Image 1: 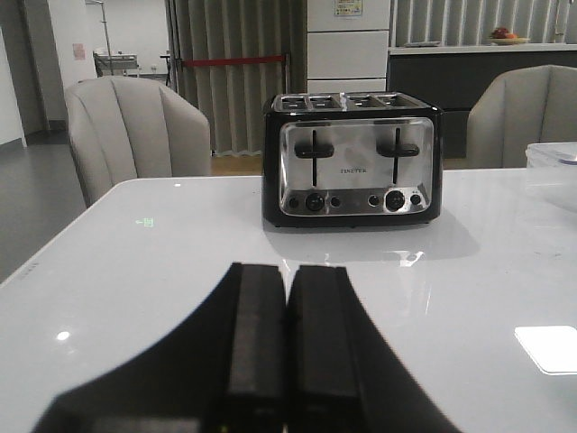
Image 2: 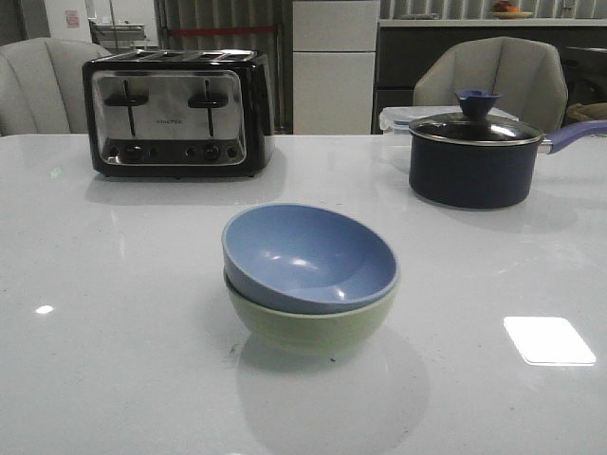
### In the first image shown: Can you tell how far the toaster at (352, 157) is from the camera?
61.8 cm

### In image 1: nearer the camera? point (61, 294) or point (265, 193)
Point (61, 294)

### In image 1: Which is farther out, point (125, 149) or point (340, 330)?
Point (125, 149)

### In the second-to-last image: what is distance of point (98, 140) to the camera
142.7 cm

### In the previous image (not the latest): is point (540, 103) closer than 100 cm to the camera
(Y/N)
N

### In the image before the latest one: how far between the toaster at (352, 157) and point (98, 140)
107.7 cm

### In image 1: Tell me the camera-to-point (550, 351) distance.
39.3 cm

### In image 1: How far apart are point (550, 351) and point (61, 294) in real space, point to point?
50.0 cm

